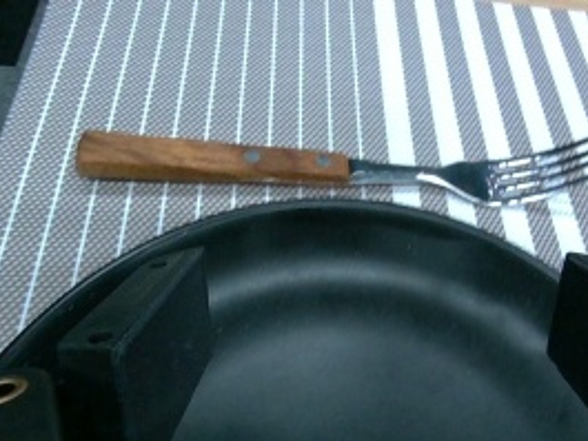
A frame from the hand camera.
longest extent of the brown wooden handle seen at <116, 156> = 0.10 m
3D dist the dark plate seen at <387, 415> to the brown wooden handle seen at <116, 156> = 0.13 m
the brown wooden handle seen at <116, 156> camera range = 0.17 m
the dark plate seen at <387, 415> distance from lens = 0.15 m
